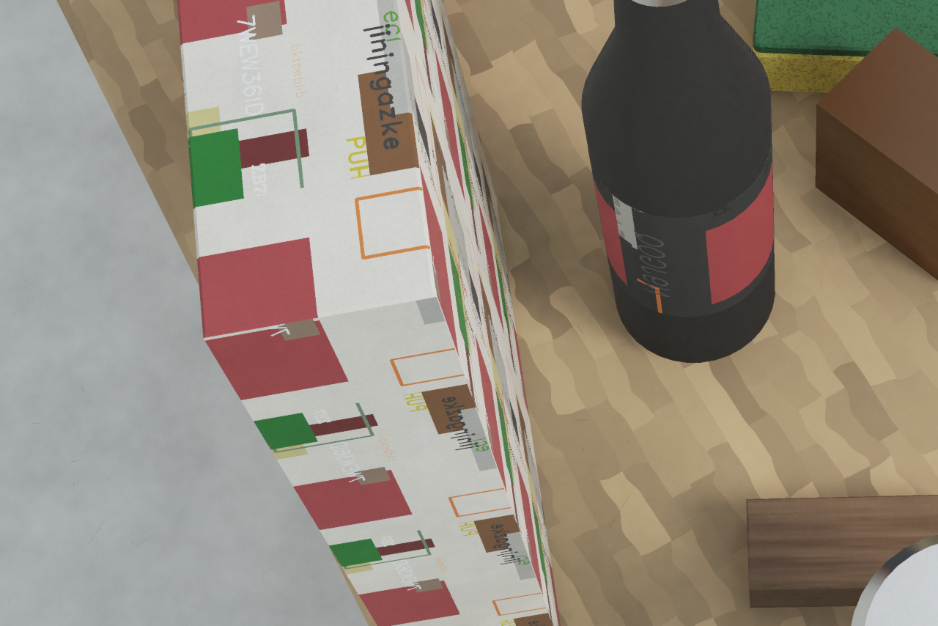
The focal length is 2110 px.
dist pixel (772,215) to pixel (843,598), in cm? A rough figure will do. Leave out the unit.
13
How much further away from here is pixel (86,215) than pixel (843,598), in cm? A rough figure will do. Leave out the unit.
85
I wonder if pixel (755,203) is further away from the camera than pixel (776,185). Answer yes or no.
No
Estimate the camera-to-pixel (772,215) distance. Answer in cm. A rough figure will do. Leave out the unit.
73
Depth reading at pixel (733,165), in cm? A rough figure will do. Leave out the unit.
66
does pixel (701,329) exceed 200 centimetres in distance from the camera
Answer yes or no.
No
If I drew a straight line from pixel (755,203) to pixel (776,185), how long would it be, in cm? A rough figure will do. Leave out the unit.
12
